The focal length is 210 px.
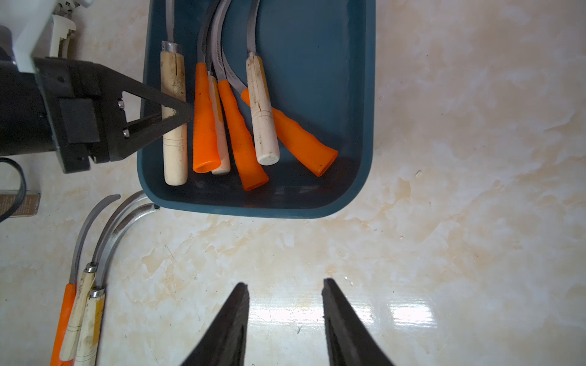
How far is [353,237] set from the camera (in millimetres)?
228

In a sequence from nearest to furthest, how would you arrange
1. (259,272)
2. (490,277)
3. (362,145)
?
(362,145) < (490,277) < (259,272)

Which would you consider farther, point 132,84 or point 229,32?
point 229,32

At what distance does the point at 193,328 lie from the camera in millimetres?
279

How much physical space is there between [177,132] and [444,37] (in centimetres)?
30.2

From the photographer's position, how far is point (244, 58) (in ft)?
0.943

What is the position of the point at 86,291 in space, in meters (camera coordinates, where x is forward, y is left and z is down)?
(0.326, 0.318, 0.169)

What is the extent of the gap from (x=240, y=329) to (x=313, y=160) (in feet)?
0.540

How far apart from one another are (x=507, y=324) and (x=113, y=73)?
15.34 inches

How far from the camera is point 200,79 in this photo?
268mm

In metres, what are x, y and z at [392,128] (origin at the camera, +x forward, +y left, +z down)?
(0.225, -0.116, -0.050)

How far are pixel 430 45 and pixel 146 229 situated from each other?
44.0 cm

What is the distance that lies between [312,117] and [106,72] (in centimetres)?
19.3

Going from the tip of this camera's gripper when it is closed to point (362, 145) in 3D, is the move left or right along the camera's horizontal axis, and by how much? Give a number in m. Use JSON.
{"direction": "right", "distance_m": 0.060}

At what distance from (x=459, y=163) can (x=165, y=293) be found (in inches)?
15.73

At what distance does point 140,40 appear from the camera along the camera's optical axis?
1.197 feet

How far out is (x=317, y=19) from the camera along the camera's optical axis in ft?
0.851

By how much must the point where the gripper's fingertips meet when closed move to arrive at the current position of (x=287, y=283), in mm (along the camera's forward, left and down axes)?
(151, 0, 68)

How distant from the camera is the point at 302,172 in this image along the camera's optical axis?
0.247 metres

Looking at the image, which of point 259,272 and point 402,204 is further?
point 259,272

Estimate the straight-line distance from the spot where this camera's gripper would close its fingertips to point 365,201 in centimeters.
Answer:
16.0

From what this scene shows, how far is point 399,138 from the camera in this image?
22.2cm

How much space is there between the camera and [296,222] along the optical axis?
24.9 centimetres

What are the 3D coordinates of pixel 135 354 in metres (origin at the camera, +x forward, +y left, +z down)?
(0.306, 0.225, 0.247)

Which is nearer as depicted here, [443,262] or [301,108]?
[443,262]

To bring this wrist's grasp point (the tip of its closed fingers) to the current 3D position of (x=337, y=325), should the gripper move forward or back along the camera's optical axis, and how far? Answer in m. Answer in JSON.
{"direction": "back", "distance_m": 0.020}

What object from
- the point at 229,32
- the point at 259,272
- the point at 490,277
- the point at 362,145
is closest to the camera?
the point at 362,145
